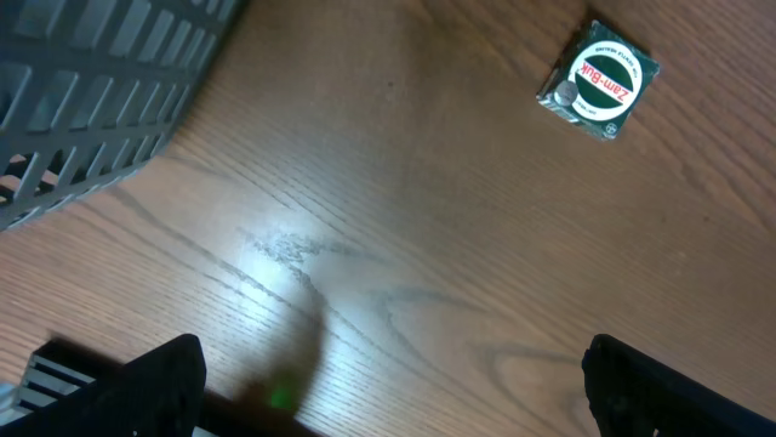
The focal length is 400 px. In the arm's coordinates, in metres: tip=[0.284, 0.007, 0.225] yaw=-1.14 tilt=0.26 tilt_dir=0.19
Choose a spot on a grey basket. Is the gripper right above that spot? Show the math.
Grey basket: at (106, 60)
Spot straight below the gripper: (372, 201)
Error right in the picture ~ -0.111 m
Error up in the picture ~ 0.083 m
Picture right, in the arm's axes = (cos(yaw), sin(yaw)) = (cos(-1.14), sin(-1.14)) = (0.418, -0.909)
Picture up, in the arm's axes = (-sin(yaw), cos(yaw)) = (0.909, 0.418)
Move = error right * picture right + error up * picture up = -0.111 * (0.418, -0.909) + 0.083 * (0.909, 0.418) = (0.029, 0.136) m
Goal = tip + move = (0.284, 0.007) + (0.029, 0.136) = (0.313, 0.143) m
Length of the move = sqrt(0.029**2 + 0.136**2) = 0.139 m
Lined up (within 0.02 m)? 0.139 >= 0.02, so no
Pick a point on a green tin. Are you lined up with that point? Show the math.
Green tin: at (604, 72)
Spot straight below the gripper: (372, 201)
Error right in the picture ~ 0.170 m
Error up in the picture ~ 0.101 m
Picture right, in the arm's axes = (cos(yaw), sin(yaw)) = (cos(-1.14), sin(-1.14)) = (0.418, -0.909)
Picture up, in the arm's axes = (-sin(yaw), cos(yaw)) = (0.909, 0.418)
Move = error right * picture right + error up * picture up = 0.170 * (0.418, -0.909) + 0.101 * (0.909, 0.418) = (0.163, -0.112) m
Goal = tip + move = (0.284, 0.007) + (0.163, -0.112) = (0.447, -0.105) m
Length of the move = sqrt(0.163**2 + (-0.112)**2) = 0.198 m
Lined up (within 0.02 m)? 0.198 >= 0.02, so no
